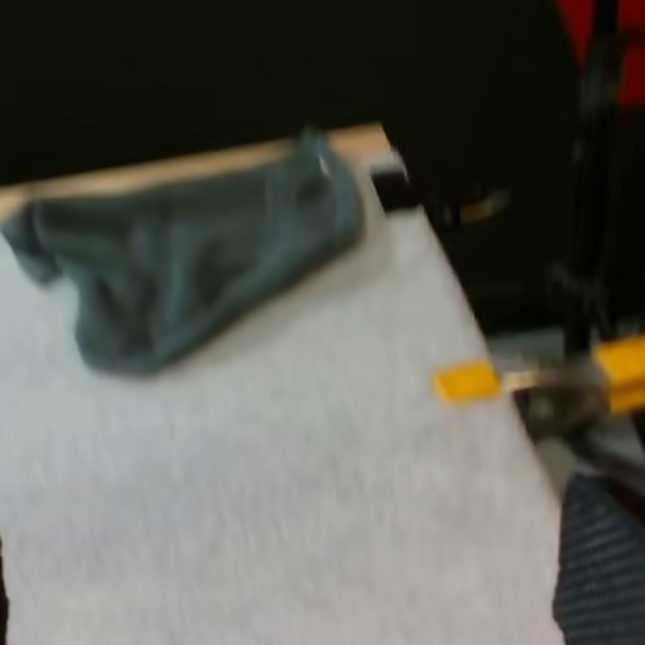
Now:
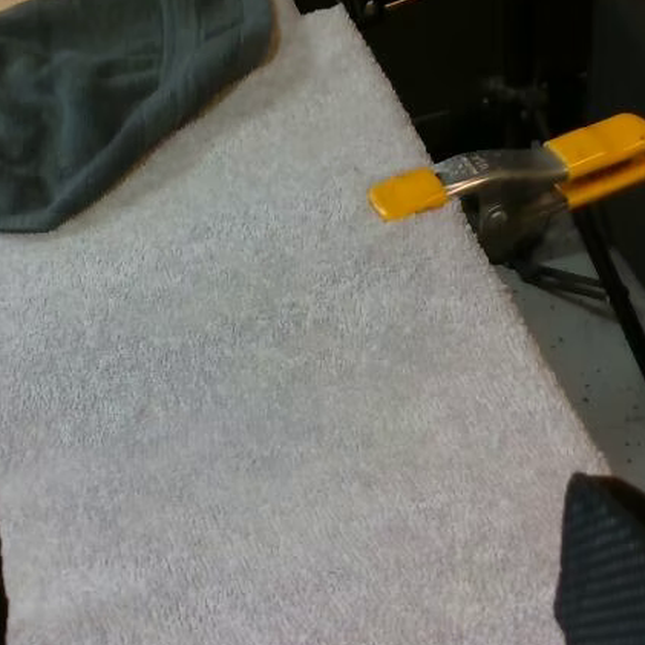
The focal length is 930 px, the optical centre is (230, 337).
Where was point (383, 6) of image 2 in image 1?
[459, 219]
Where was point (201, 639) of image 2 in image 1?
out of view
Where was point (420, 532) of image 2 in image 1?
out of view
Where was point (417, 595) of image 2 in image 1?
out of view
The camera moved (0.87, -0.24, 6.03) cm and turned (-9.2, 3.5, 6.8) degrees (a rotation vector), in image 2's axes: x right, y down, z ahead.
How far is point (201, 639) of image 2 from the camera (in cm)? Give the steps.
In image 1: out of view, so can't triangulate
Depth by eye ≈ 29.5 cm
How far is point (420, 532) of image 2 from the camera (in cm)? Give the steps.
In image 1: out of view, so can't triangulate
Depth by eye ≈ 30.2 cm
